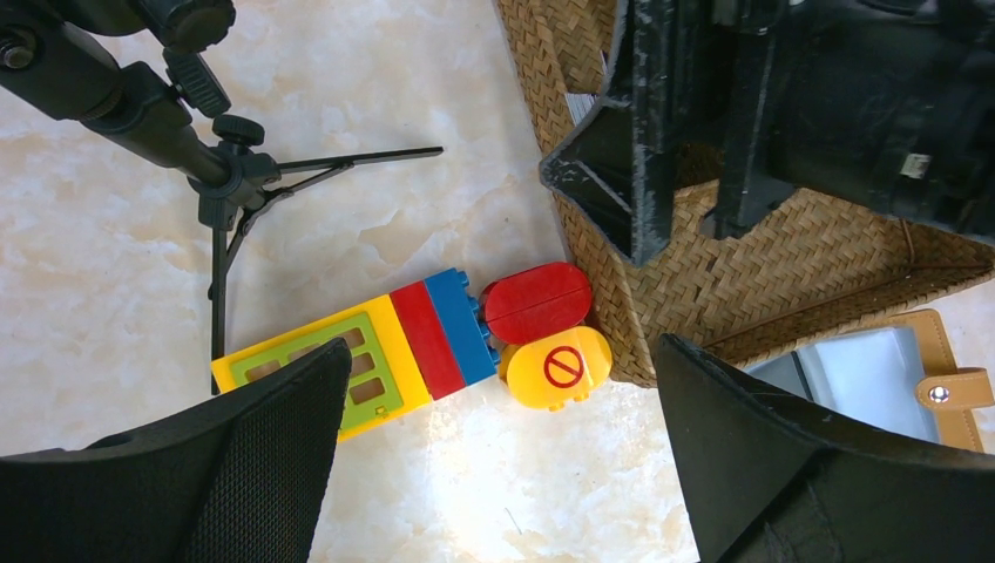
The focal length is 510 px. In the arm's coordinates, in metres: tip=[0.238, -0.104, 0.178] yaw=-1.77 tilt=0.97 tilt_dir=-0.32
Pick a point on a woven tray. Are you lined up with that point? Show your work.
Woven tray: at (834, 266)
Where the gripper would land if it went straight down: (461, 337)
Gap right in the image ≈ 0.268 m
Gap up in the image ≈ 0.049 m
Image right, in the arm's axes = (cos(yaw), sin(yaw)) = (cos(-1.77), sin(-1.77)) = (-0.198, -0.980)
Image up, in the arm's axes = (-sin(yaw), cos(yaw)) = (0.980, -0.198)
Move = gap right × image right + gap up × image up = 0.268 × (-0.198, -0.980) + 0.049 × (0.980, -0.198) = (-0.005, -0.272) m
Target = tip + move = (0.238, -0.104) + (-0.005, -0.272) = (0.233, -0.376) m
Distance to move = √((-0.005)² + (-0.272)²) = 0.272 m
Lined up (within 0.02 m)? 0.272 ≥ 0.02, so no
